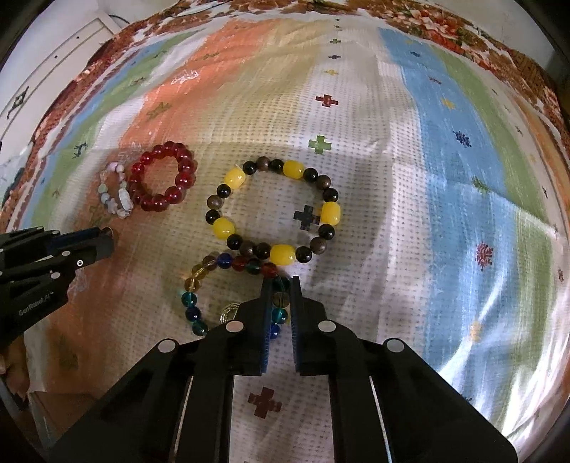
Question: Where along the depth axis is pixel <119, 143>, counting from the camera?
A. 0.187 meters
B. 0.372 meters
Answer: A

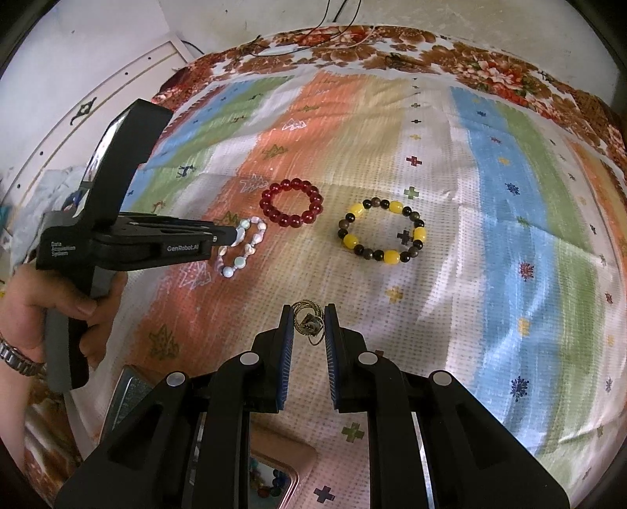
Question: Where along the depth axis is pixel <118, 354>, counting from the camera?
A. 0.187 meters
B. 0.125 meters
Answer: A

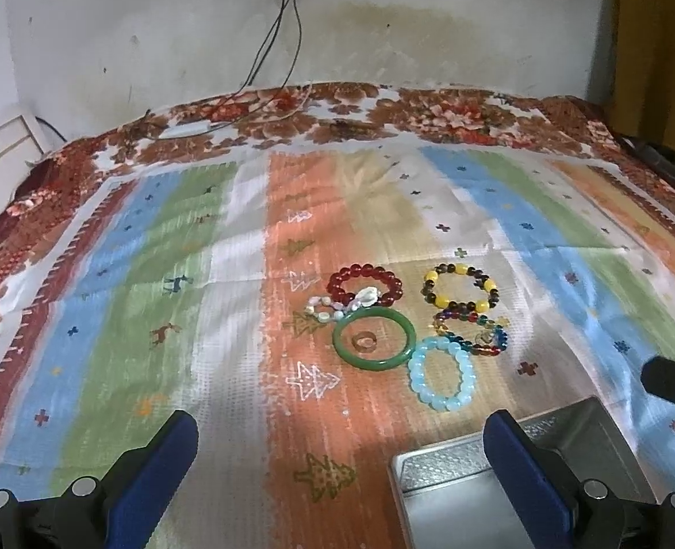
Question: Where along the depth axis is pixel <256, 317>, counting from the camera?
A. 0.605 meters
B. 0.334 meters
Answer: B

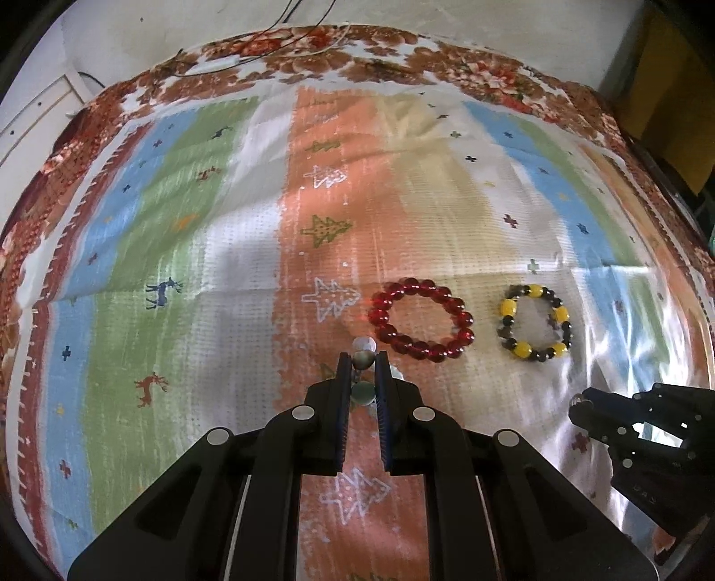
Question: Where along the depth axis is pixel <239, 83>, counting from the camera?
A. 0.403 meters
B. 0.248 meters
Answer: A

